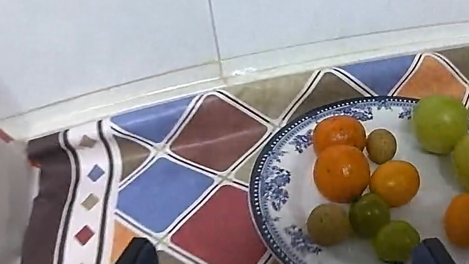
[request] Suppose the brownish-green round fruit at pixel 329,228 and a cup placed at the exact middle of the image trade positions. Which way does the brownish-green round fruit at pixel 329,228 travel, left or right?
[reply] left
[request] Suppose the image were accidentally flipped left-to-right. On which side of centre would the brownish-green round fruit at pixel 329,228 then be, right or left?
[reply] left
